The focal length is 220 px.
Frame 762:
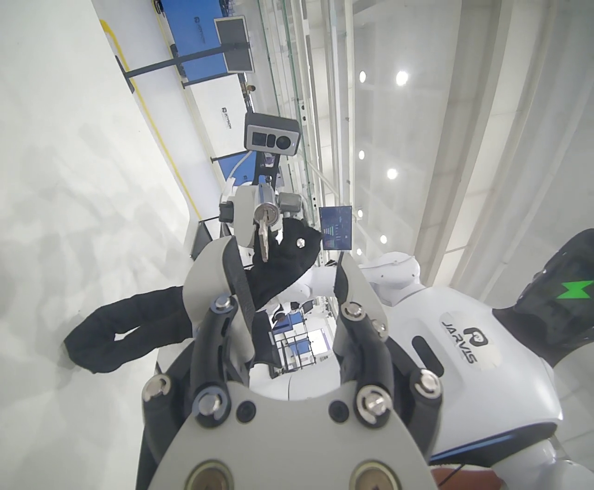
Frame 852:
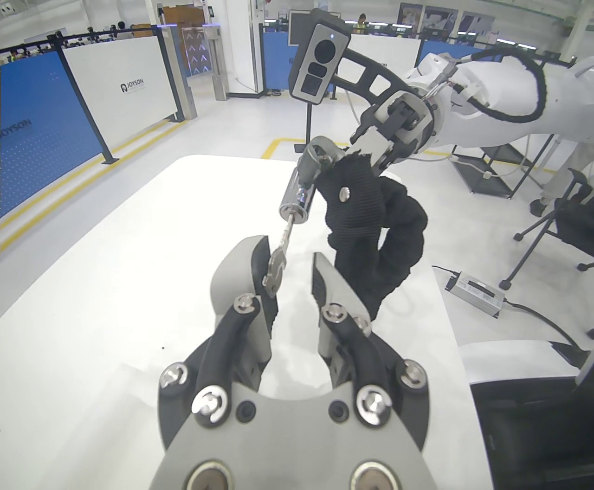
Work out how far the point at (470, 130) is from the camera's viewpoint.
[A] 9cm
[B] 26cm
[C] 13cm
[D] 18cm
[B] 26cm
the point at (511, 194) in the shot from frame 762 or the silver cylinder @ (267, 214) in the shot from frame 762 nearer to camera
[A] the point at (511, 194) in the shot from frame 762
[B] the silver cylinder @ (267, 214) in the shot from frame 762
[B] the silver cylinder @ (267, 214) in the shot from frame 762
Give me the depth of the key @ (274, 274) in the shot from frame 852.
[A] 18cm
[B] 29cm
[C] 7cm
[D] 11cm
[D] 11cm
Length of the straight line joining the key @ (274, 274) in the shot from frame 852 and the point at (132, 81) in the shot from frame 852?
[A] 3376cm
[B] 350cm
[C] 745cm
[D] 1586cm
[B] 350cm
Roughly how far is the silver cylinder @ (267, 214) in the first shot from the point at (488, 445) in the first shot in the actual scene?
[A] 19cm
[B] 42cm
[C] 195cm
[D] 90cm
[B] 42cm
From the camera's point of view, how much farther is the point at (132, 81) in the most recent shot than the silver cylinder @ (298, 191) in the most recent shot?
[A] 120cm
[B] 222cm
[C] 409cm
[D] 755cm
[B] 222cm
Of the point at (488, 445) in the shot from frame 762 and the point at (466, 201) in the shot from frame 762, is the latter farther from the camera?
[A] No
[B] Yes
[B] Yes
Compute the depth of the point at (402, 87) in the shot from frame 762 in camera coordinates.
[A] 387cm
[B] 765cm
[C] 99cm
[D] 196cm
[A] 387cm
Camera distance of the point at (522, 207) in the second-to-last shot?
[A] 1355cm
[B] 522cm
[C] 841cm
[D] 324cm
[D] 324cm
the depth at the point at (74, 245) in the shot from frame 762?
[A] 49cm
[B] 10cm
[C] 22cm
[C] 22cm
